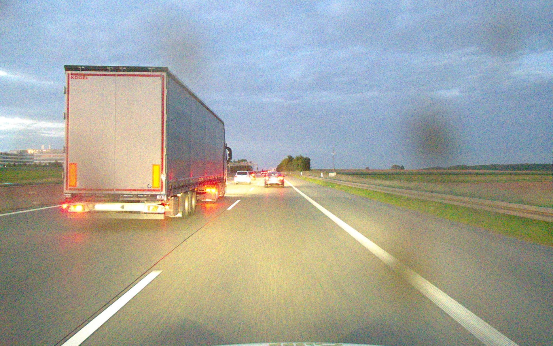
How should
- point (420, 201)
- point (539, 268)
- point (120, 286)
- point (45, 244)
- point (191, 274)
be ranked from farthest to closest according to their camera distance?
point (420, 201), point (45, 244), point (539, 268), point (191, 274), point (120, 286)

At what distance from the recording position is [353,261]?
315 inches

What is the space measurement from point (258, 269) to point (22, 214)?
12.2 metres

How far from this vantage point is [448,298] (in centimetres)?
571

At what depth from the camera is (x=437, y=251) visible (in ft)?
30.0

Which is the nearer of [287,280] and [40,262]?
[287,280]

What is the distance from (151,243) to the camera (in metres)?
9.84

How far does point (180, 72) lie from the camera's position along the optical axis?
10433mm

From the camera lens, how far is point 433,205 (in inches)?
728

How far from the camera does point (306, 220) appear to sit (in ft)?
48.8

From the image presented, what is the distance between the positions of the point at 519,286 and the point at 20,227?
11.9m

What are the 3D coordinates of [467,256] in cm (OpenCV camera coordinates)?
(344, 151, 856)

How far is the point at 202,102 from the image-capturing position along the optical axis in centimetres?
1710

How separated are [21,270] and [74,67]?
4.71m

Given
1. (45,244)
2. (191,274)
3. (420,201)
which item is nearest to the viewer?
(191,274)

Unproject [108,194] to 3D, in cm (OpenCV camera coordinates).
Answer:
(-377, 51, 1017)

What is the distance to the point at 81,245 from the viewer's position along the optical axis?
9.60 metres

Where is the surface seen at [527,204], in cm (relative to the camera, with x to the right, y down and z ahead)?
(720, 96, 1360)

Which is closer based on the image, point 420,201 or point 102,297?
point 102,297

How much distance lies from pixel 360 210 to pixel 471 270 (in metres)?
11.4

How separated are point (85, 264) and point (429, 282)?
17.8ft

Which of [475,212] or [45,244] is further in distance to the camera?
[475,212]

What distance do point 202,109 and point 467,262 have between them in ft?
38.2
